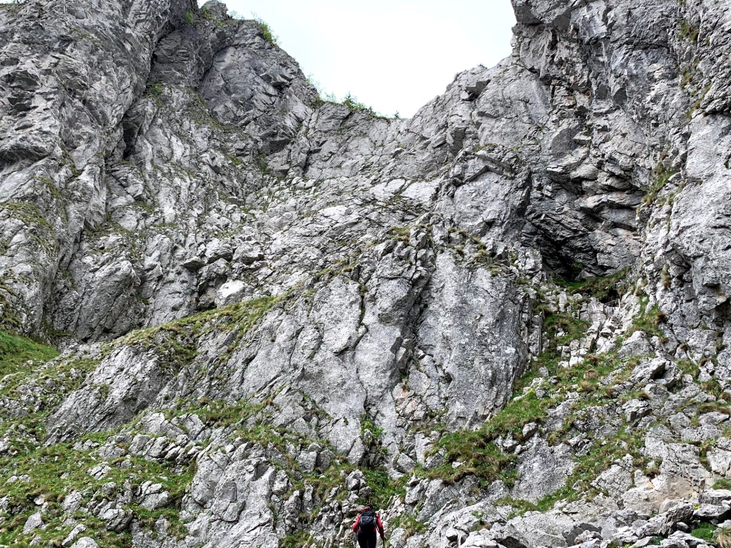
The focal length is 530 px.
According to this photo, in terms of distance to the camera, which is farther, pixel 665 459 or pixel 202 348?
pixel 202 348

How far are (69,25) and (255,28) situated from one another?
27394 millimetres

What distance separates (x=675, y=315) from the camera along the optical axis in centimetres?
2407

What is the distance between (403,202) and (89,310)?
2806 cm

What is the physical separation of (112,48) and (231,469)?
55.1 m

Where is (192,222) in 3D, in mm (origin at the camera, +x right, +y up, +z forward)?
(-17232, 5110, 51877)

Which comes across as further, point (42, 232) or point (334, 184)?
point (334, 184)

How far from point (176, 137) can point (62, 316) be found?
94.1 ft

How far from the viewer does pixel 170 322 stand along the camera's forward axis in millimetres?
35488

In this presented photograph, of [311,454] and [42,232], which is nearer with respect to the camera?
[311,454]

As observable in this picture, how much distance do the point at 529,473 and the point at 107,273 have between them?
3717 cm

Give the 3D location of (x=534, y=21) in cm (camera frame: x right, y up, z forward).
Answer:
(1477, 2228, 4754)

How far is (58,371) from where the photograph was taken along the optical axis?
31.7 metres

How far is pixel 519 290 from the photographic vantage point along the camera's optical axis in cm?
3072

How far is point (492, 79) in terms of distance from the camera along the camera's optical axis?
50202 mm

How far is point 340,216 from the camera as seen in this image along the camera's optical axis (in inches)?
1891

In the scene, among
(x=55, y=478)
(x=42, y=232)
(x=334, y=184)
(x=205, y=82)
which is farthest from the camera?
(x=205, y=82)

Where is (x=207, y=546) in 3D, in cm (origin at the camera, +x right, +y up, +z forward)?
(-612, -1051, 2037)

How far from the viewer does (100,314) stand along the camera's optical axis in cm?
4212

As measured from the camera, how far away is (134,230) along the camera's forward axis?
49.4 m

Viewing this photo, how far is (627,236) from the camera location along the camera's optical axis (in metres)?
34.5

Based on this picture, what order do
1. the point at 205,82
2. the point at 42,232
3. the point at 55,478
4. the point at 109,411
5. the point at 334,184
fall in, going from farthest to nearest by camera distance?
1. the point at 205,82
2. the point at 334,184
3. the point at 42,232
4. the point at 109,411
5. the point at 55,478

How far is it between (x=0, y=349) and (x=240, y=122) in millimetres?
43473
